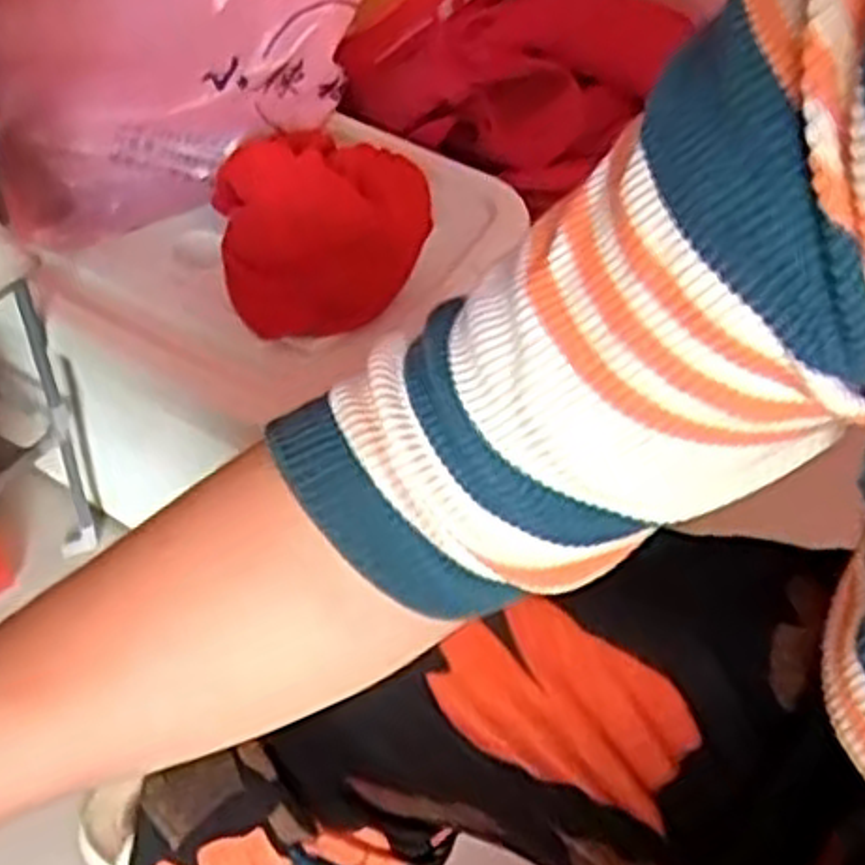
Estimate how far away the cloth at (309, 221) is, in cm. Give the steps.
Endpoints: (215, 210), (433, 210)
Actual size ≈ 15.7 cm
Size in the image = 433 - 215 = 218 px
Focal length ≈ 1150 px
Depth = focal length · actual size / size in the image = 1150 · 15.7 / 218 = 82.8 cm
